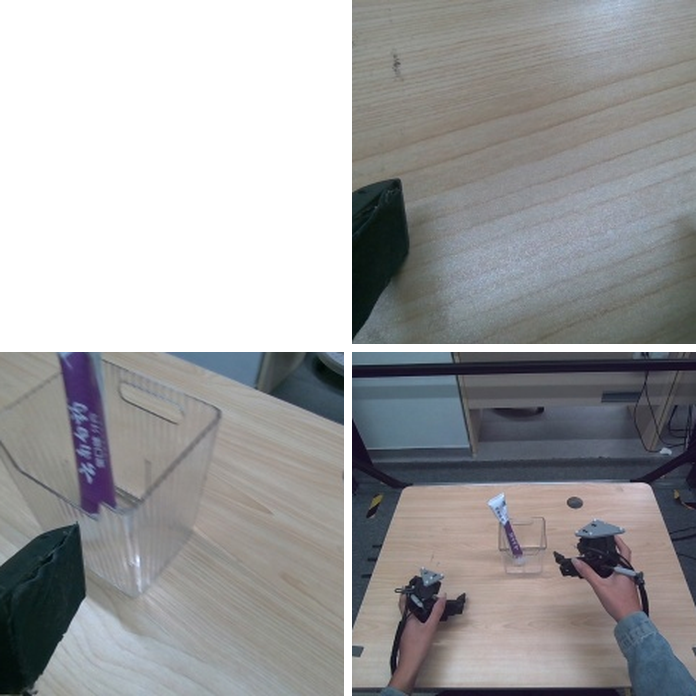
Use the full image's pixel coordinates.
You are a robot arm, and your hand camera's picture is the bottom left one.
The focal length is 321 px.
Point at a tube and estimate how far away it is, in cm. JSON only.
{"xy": [87, 439], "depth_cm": 20.8}
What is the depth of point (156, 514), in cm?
17.6
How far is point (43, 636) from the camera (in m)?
0.071
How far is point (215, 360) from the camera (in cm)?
142.3
